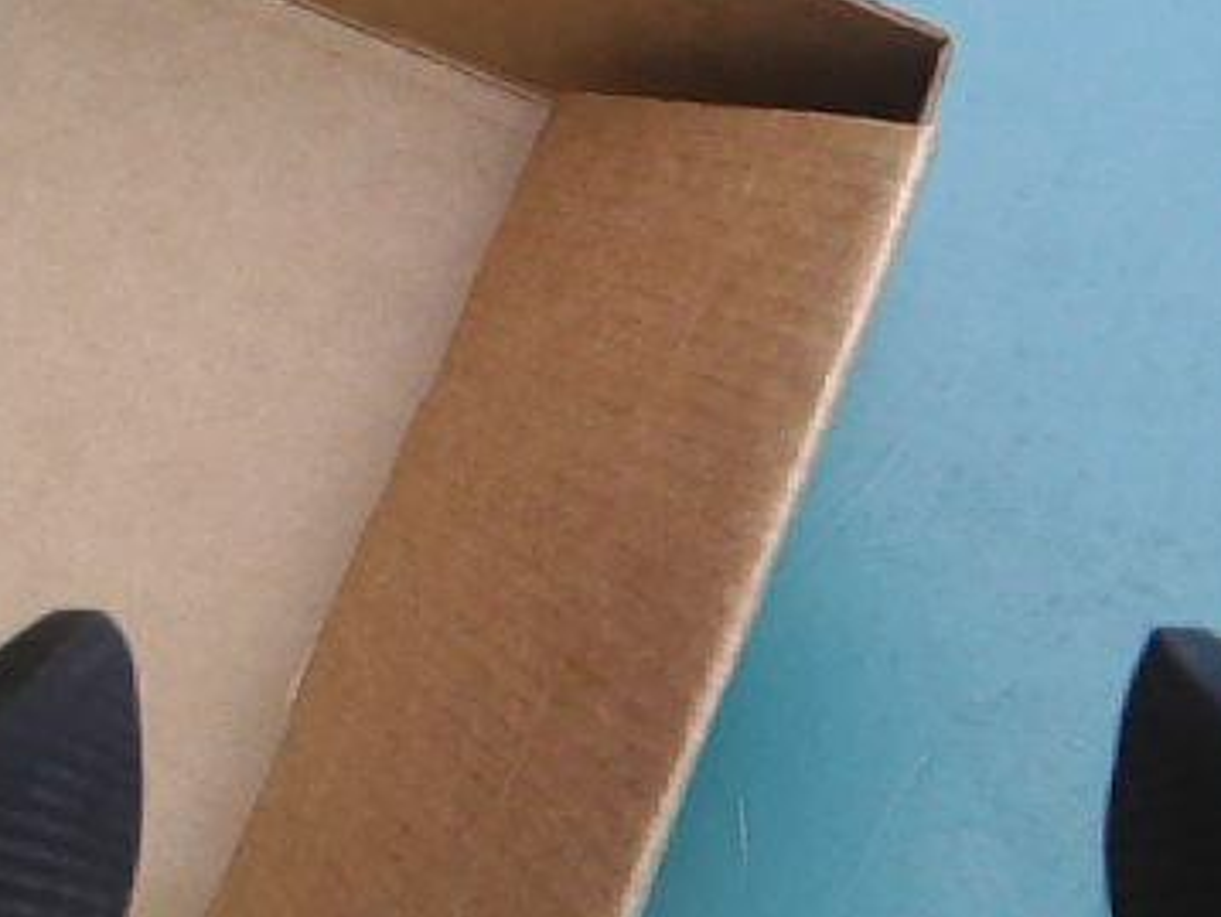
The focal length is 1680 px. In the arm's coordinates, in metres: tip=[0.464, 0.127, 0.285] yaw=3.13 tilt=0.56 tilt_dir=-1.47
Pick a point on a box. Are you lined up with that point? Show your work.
Box: pixel (117, 172)
Going straight down, the gripper lands at: (658, 694)
Error right in the image: about -0.111 m
Error up in the image: about 0.093 m
Image right, in the arm's axes = (cos(yaw), sin(yaw)) = (cos(3.13), sin(3.13)) = (-1.000, 0.012)
Image up, in the arm's axes = (-sin(yaw), cos(yaw)) = (-0.012, -1.000)
Move = error right * image right + error up * image up = -0.111 * (-1.000, 0.012) + 0.093 * (-0.012, -1.000) = (0.110, -0.094) m
New position = tip + move = (0.464, 0.127) + (0.110, -0.094) = (0.574, 0.033) m
Distance to move = sqrt(0.110^2 + (-0.094)^2) = 0.145 m
Lined up (within 0.02 m)? 0.145 >= 0.02, so no
